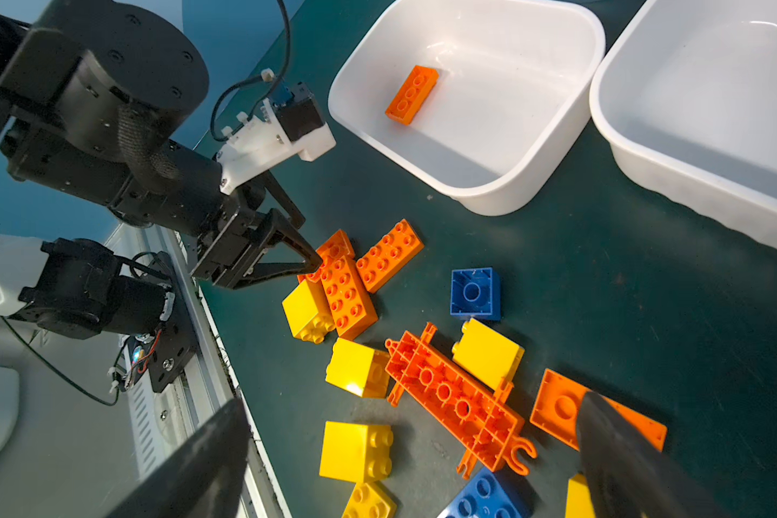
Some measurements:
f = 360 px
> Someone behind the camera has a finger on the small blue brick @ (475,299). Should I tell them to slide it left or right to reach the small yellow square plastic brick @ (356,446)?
Left
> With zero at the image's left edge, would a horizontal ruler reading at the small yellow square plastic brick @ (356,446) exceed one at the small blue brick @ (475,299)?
No
